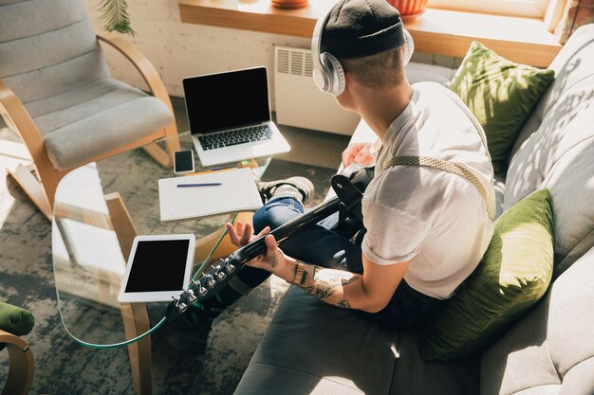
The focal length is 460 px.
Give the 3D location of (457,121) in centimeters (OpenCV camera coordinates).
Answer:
(40, -19, 115)

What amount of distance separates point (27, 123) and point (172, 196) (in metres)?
0.88

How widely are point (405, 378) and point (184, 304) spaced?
2.01 feet

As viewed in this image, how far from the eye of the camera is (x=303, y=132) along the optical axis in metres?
2.93

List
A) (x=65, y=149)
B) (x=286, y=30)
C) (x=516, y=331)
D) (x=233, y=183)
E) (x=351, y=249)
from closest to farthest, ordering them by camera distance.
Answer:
(x=516, y=331)
(x=351, y=249)
(x=233, y=183)
(x=65, y=149)
(x=286, y=30)

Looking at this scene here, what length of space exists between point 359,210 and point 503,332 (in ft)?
1.72

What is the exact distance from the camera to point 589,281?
0.98m

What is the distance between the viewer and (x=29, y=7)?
2324 millimetres

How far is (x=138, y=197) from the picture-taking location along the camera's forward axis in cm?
167

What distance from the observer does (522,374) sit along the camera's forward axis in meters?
1.01

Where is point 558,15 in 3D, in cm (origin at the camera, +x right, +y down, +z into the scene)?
(132, -92, 233)

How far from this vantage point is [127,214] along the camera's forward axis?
160cm

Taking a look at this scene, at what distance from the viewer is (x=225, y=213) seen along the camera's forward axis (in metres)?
1.60

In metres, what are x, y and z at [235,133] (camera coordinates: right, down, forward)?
(-0.25, -0.27, 1.93)

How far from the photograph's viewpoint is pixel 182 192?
5.52 feet

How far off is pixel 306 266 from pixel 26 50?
200cm

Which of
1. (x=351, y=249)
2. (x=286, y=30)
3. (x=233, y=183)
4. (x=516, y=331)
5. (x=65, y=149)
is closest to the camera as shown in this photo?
(x=516, y=331)

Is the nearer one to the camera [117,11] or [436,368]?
[436,368]

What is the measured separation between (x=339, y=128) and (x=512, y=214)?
1.62m

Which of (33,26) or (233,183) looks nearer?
(233,183)

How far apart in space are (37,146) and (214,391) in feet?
4.35

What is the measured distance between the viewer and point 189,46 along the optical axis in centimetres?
292

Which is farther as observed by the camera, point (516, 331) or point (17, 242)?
point (17, 242)
